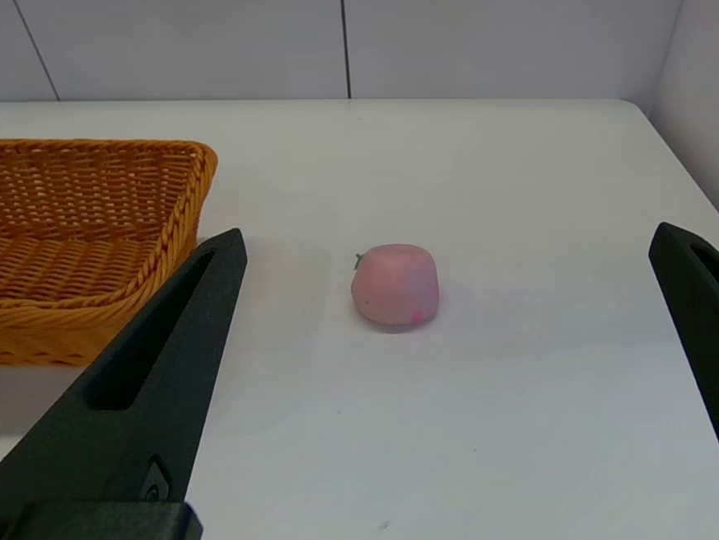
- the peach depth (from camera): 0.381 metres
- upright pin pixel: can't see any upright pin
